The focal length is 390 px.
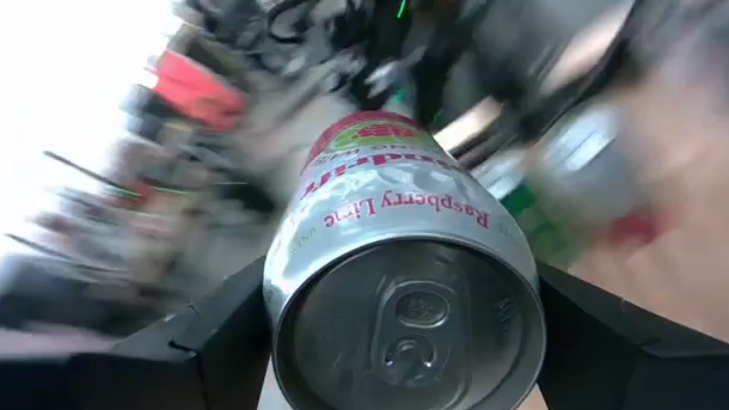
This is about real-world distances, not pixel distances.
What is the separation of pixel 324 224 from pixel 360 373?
1.34 inches

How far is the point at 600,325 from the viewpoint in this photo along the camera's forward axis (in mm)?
69

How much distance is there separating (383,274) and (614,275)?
35.0cm

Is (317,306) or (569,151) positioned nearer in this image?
(317,306)

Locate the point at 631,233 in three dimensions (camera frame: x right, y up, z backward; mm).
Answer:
(246, -26, -356)

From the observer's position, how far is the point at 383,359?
0.085m

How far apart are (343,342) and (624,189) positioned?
0.323 meters

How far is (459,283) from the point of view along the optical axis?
0.081 m

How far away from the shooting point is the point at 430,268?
3.15 inches

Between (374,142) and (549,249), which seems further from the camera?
(549,249)

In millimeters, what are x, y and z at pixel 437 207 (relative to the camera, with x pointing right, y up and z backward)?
(15, 0, -80)

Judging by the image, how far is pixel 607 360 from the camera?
6.8 cm

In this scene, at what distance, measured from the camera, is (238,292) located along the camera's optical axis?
0.265 ft

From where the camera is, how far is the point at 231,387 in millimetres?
73

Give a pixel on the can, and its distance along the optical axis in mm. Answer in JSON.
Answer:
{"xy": [404, 288], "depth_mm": 81}

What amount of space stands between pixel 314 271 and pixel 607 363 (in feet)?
0.180

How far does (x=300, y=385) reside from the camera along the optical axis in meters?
0.083

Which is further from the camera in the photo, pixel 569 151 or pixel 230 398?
pixel 569 151
